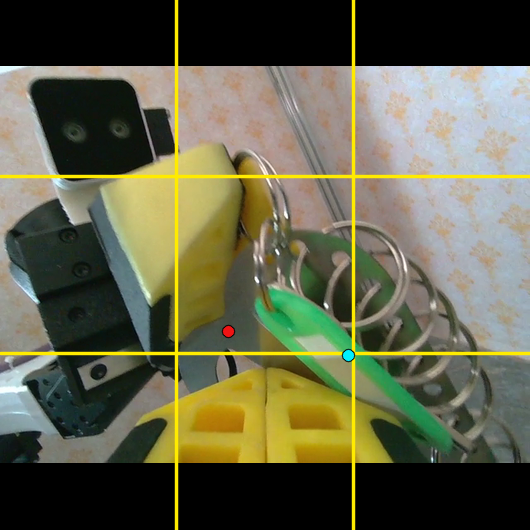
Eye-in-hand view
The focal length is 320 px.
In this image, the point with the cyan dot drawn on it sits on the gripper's right.
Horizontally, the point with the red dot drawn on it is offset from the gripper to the left.
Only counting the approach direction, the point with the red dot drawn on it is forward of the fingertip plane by 1.4 centimeters.
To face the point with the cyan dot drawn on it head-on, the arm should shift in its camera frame up.
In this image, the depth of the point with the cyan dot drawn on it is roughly 6.6 centimeters.
